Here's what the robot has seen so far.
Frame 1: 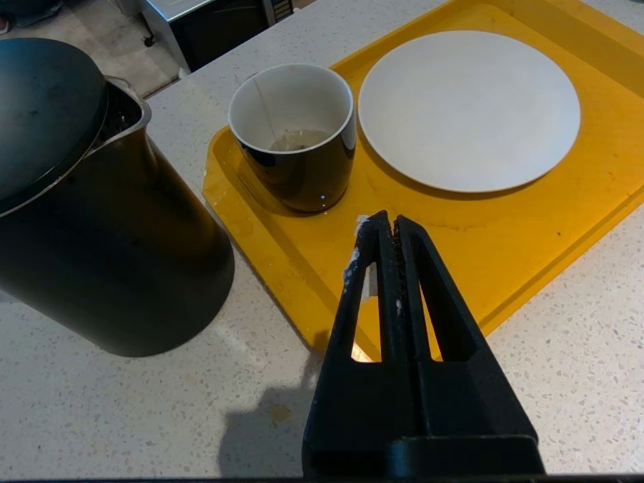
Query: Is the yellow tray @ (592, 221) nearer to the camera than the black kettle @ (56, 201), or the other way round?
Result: the black kettle
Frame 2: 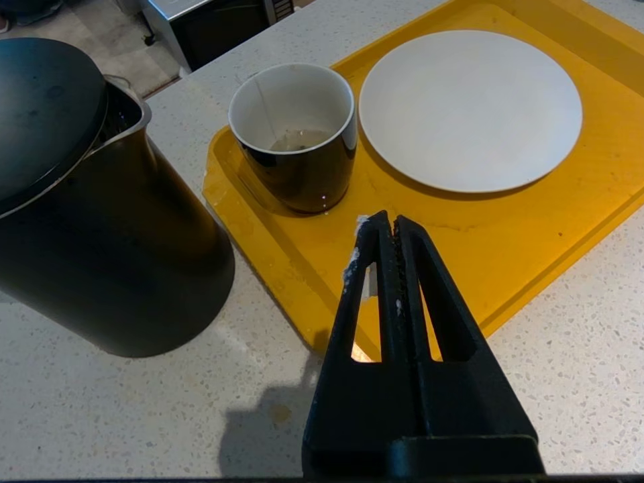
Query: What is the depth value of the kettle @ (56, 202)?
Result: 200 mm
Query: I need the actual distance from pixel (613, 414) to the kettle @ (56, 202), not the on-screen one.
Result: 347 mm
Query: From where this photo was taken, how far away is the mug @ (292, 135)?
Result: 363 mm
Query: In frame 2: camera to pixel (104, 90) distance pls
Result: 213 mm
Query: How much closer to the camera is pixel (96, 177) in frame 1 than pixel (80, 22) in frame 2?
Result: 1784 mm
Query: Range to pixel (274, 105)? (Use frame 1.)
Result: 345 mm
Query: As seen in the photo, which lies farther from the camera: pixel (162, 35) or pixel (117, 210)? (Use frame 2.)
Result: pixel (162, 35)
